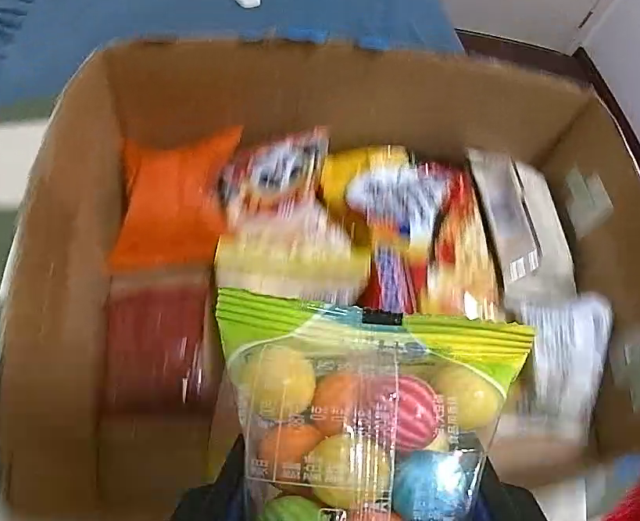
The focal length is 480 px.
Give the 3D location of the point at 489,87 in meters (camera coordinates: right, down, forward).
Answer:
(0.116, -0.125, 0.308)

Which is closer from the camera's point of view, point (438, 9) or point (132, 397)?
point (132, 397)

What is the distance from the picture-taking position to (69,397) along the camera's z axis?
0.220 meters

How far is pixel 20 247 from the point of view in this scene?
0.186 m

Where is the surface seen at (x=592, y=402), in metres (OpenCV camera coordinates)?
(0.187, 0.094, 0.281)

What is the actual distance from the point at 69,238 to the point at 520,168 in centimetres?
31.8

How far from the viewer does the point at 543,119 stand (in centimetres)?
33.3

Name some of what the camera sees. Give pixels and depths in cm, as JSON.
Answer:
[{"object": "cardboard box", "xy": [54, 289], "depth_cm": 21.4}]

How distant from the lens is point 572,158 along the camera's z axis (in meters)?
0.333

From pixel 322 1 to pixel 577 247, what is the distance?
0.958 metres

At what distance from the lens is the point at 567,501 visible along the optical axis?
26.3cm

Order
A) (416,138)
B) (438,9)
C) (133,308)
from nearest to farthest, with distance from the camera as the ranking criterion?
(133,308)
(416,138)
(438,9)

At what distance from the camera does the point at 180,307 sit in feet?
0.944

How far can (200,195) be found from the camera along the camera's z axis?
30.5 centimetres

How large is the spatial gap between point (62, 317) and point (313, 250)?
6.00 inches

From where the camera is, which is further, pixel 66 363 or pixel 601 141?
pixel 601 141

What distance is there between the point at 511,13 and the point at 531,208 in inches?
79.52

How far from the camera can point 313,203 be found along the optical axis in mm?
311
